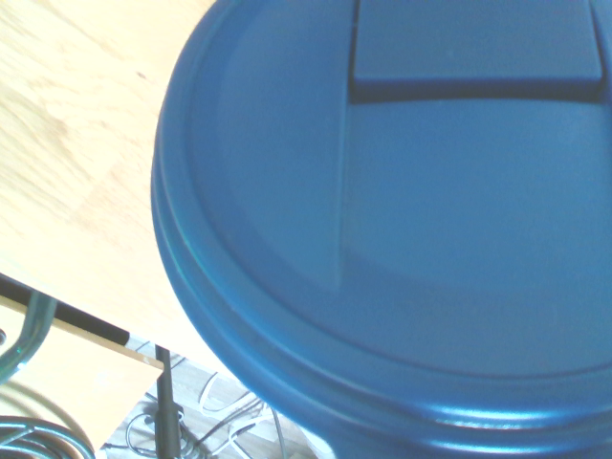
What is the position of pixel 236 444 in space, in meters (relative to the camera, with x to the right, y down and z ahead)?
(-0.197, 0.616, 1.634)

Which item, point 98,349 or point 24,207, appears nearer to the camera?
point 24,207

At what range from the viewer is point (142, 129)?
0.330 m

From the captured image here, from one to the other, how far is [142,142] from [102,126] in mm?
22

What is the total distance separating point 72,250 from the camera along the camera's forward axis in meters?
0.359

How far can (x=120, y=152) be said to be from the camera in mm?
334

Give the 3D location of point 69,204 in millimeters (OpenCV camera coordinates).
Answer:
(-140, -12, 343)

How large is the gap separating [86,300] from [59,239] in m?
0.049

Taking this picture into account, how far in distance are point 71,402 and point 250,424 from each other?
102.7cm

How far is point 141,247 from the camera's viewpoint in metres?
0.369

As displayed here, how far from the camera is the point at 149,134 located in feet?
1.092

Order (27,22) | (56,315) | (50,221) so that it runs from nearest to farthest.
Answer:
(27,22), (50,221), (56,315)

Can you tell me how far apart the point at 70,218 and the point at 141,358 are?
1.055 ft

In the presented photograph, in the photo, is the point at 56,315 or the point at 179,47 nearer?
the point at 179,47

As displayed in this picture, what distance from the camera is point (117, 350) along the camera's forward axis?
616 millimetres

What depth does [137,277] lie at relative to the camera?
38.0 centimetres

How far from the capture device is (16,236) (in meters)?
0.345

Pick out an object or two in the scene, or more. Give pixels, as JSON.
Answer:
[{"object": "blue lid", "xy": [412, 220]}]
